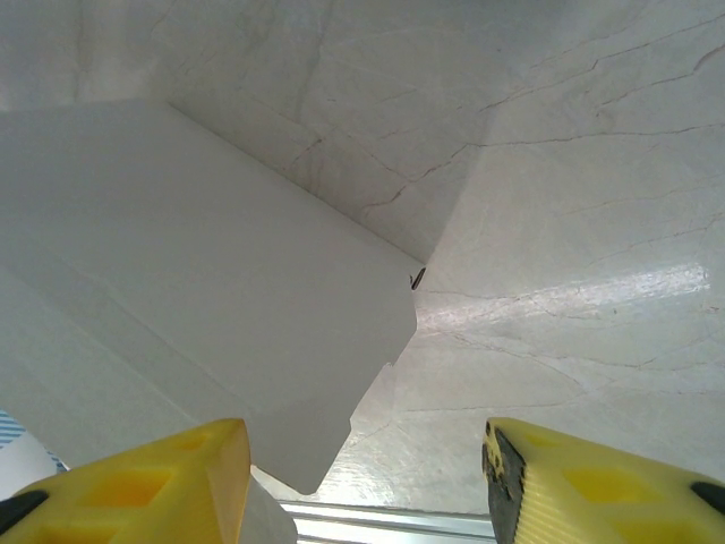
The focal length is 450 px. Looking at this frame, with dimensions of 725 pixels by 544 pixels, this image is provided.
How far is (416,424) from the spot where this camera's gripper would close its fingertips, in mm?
228

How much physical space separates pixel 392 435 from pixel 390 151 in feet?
0.662

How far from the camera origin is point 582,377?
0.782 feet

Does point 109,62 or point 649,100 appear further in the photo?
point 109,62

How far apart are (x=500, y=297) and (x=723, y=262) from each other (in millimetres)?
96

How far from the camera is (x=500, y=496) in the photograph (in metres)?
0.083

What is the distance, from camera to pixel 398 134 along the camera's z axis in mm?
227

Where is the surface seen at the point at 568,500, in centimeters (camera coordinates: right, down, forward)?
(2.9, 3.1, 6.0)

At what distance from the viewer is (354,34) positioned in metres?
0.217

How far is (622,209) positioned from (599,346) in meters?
0.073

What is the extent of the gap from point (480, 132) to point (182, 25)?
18.3 centimetres

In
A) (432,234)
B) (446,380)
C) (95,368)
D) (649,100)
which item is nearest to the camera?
(95,368)

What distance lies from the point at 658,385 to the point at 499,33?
0.187 meters

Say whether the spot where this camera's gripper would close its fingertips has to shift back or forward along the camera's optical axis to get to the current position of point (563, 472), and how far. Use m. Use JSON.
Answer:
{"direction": "back", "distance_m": 0.024}

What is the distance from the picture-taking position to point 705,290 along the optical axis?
0.196 metres

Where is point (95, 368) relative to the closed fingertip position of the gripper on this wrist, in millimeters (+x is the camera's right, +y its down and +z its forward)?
(-80, -7, 39)

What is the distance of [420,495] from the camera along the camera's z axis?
335mm

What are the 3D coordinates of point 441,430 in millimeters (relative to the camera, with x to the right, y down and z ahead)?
(57, 105, 299)

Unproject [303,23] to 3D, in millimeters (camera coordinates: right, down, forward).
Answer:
(-28, -128, 225)

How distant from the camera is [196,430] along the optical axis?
0.278ft

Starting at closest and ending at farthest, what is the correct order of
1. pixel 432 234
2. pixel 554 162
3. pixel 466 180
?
pixel 554 162, pixel 466 180, pixel 432 234

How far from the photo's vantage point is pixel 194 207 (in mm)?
208

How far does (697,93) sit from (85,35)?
1.132ft

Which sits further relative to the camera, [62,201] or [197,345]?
[62,201]

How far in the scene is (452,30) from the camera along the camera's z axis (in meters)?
0.197

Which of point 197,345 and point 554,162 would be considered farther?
point 554,162

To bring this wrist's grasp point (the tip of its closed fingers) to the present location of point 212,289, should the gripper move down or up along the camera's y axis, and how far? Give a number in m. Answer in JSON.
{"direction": "up", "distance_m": 0.029}
